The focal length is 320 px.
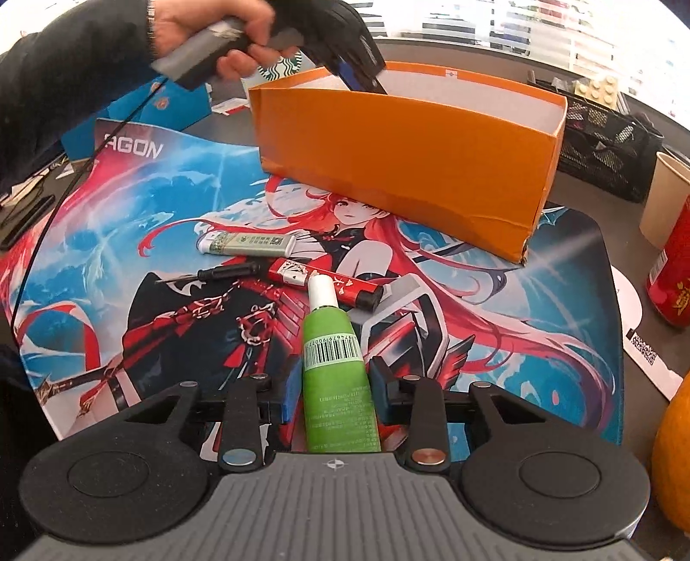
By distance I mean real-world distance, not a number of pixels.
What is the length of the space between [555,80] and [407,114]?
31.4 centimetres

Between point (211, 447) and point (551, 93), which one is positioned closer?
point (211, 447)

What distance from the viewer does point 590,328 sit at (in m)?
0.17

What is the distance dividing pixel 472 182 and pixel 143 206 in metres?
0.35

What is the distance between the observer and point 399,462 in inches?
2.24

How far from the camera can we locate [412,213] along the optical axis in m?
0.25

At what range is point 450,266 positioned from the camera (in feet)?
0.71

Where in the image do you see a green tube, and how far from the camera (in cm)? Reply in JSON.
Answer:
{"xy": [339, 380], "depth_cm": 11.9}

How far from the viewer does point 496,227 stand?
20.3cm

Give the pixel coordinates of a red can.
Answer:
(672, 276)

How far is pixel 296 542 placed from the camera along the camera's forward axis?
0.121 feet

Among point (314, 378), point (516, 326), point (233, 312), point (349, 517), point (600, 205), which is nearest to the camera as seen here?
point (349, 517)

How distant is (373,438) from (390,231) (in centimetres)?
17.8

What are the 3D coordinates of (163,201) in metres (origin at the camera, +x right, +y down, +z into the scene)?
(-0.202, -0.102, 0.335)

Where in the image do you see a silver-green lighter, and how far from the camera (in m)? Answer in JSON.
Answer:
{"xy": [248, 243], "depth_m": 0.241}

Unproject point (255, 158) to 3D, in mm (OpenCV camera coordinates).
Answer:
(-100, -164, 381)

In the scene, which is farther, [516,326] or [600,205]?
[600,205]

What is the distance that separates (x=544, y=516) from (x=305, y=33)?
0.30 m

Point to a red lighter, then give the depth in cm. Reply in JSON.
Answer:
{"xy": [345, 286], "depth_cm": 19.9}

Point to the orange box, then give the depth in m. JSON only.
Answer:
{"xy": [410, 172], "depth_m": 0.222}

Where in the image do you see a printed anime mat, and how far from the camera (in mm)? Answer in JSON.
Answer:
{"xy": [129, 241], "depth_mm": 286}

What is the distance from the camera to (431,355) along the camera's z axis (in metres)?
0.17

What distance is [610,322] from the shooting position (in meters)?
0.17
